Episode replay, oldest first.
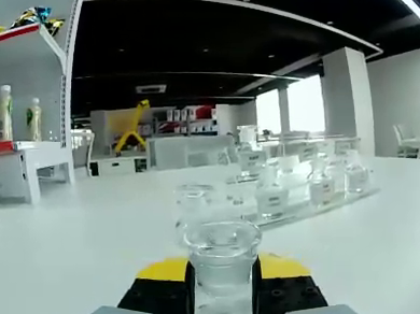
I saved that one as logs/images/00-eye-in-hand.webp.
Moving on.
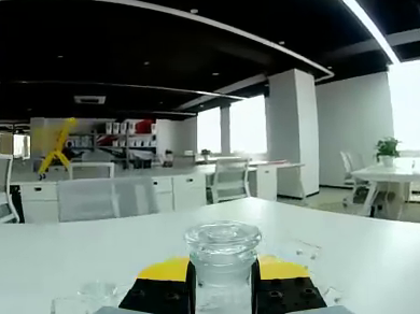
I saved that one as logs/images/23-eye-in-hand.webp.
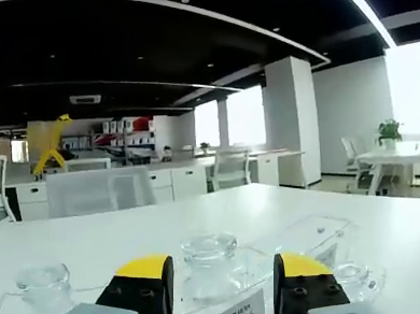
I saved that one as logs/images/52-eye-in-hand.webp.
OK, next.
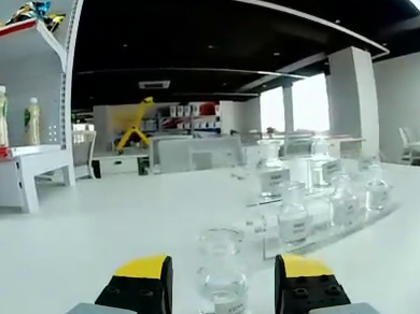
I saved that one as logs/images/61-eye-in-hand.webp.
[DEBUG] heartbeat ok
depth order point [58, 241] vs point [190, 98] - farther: Point [190, 98].
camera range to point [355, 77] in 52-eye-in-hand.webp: 4.00 metres.
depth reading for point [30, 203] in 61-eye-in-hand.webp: 0.45 metres.
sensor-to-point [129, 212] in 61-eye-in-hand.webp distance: 0.51 metres.
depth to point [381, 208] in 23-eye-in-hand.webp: 1.94 metres.
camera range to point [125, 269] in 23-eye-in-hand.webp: 0.45 metres.
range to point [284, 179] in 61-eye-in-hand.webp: 0.33 metres.
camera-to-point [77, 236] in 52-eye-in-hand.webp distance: 0.53 metres.
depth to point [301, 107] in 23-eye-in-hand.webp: 4.08 metres.
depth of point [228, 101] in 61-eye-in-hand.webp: 5.37 metres.
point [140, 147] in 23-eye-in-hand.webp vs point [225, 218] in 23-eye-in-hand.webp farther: Point [140, 147] in 23-eye-in-hand.webp.
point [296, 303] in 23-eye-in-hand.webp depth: 0.06 metres.
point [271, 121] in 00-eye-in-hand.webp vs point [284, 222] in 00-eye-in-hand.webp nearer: Point [284, 222] in 00-eye-in-hand.webp.
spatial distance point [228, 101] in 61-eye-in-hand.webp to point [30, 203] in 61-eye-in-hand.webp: 5.21 metres.
